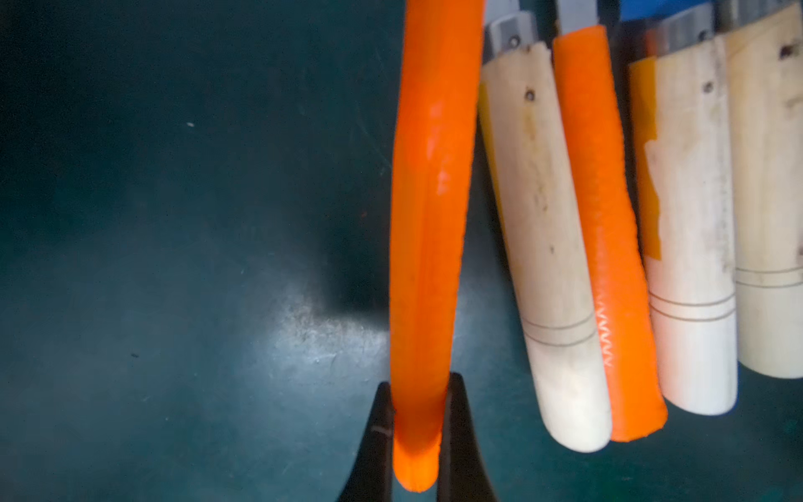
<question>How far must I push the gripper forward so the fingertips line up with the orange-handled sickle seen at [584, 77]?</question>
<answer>1.2 inches.</answer>
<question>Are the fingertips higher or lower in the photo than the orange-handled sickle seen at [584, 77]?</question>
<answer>Lower.</answer>
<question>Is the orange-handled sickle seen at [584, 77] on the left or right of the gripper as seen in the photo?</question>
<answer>Right.</answer>
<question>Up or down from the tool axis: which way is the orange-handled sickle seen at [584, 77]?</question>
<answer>Up.</answer>
